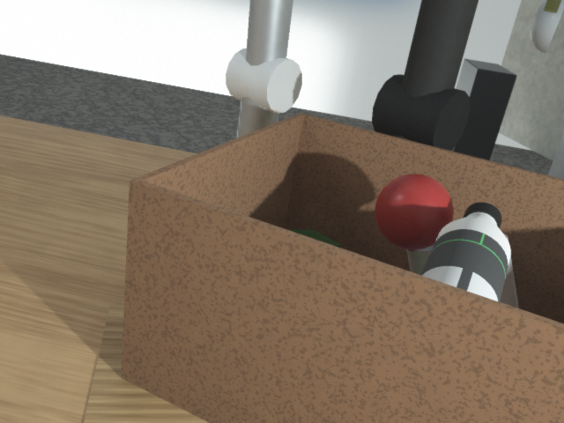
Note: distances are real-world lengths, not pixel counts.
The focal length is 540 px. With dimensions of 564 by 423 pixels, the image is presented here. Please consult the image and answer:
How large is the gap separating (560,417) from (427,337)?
76 mm

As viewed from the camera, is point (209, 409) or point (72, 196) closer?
point (209, 409)

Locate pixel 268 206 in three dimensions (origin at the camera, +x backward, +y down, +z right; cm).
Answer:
(-59.5, -0.5, -1.5)

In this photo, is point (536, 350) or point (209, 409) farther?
point (209, 409)

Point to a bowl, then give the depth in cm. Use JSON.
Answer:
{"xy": [545, 25], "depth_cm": 75.5}

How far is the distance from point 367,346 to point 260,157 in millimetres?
261

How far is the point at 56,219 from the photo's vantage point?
2.149 feet

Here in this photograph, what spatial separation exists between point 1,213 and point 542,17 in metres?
0.760

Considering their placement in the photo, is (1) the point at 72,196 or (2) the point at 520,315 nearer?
(2) the point at 520,315

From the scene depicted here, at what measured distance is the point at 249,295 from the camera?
34.8 cm

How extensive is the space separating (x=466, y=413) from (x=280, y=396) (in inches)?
4.69

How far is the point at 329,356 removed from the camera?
337 millimetres

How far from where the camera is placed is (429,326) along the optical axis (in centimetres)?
30.2

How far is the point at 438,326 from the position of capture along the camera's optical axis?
0.300m

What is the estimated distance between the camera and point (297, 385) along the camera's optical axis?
1.163 ft

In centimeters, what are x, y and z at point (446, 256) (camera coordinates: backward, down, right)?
(-37.7, 3.1, 11.4)

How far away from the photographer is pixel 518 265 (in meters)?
0.564

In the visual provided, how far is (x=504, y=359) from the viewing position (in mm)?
290
